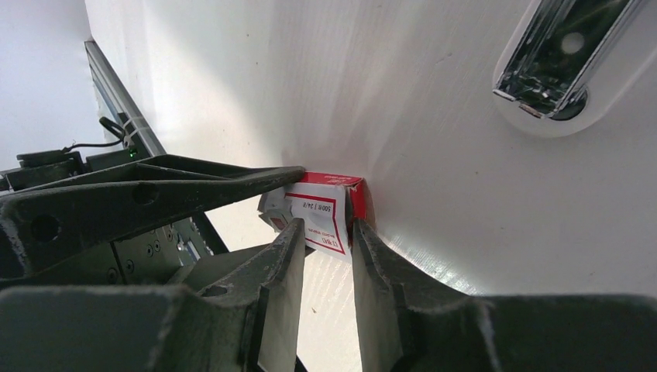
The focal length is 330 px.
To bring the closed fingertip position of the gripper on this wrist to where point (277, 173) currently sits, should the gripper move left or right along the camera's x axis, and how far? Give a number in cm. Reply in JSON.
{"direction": "left", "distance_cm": 2.4}

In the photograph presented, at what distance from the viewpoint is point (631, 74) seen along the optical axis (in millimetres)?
72

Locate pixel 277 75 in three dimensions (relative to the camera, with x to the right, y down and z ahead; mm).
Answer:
(-28, -58, 176)

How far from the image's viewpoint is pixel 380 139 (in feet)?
0.44

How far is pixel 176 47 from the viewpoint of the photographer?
0.28 metres

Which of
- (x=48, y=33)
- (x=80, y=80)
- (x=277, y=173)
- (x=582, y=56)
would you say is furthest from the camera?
(x=80, y=80)

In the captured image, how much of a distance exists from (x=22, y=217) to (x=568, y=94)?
0.452 feet

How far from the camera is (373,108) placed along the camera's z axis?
13.2cm

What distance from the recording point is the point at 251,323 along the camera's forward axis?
0.05 m

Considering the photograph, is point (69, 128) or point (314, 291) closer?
point (314, 291)

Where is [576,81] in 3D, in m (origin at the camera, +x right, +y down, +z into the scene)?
(0.052, -0.022, 0.070)

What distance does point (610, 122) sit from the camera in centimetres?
7.8

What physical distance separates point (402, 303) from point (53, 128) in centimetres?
82.2

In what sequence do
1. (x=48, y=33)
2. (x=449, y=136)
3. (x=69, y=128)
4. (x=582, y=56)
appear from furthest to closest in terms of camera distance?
(x=69, y=128) > (x=48, y=33) > (x=449, y=136) > (x=582, y=56)

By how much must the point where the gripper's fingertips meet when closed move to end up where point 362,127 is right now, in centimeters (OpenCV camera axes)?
(1.5, -4.2, -1.0)

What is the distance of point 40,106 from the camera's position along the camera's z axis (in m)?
0.61

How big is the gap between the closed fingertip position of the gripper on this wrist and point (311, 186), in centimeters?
2.1

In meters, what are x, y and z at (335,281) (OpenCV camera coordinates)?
(0.002, 0.054, 0.190)

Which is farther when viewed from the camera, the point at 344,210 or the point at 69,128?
the point at 69,128

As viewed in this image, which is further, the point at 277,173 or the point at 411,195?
the point at 277,173

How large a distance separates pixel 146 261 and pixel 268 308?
126 millimetres

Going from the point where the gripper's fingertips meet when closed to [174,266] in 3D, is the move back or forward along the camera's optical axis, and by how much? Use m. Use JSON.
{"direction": "forward", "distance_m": 0.034}

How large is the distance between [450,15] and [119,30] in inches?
17.26

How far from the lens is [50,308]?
1.30 inches

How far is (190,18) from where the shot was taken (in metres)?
0.24

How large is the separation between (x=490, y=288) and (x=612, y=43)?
3.18 inches

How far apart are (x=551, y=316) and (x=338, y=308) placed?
0.17 meters
